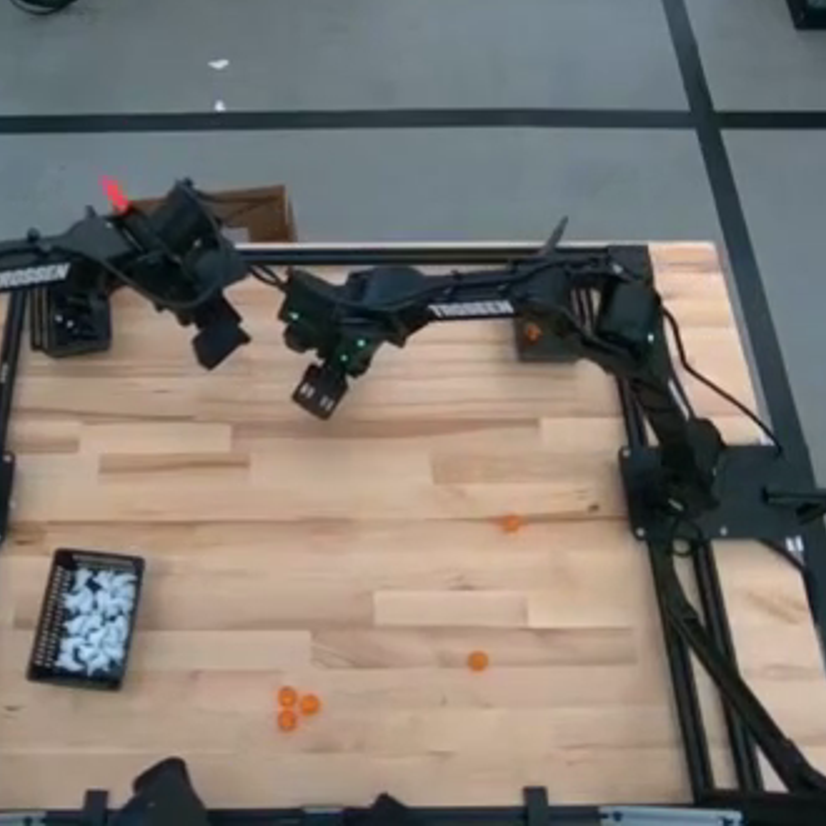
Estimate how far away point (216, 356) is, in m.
0.945
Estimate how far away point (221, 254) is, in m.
0.963
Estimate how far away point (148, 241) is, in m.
0.880
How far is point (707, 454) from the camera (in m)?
0.902
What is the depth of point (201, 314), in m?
0.978
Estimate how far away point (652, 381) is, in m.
0.804
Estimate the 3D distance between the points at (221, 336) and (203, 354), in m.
0.031
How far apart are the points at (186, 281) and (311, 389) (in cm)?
20.5
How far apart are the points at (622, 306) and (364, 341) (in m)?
0.292
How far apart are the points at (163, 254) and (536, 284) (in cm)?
39.6
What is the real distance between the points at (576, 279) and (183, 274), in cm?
44.2
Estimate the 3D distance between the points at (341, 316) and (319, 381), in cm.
13.2
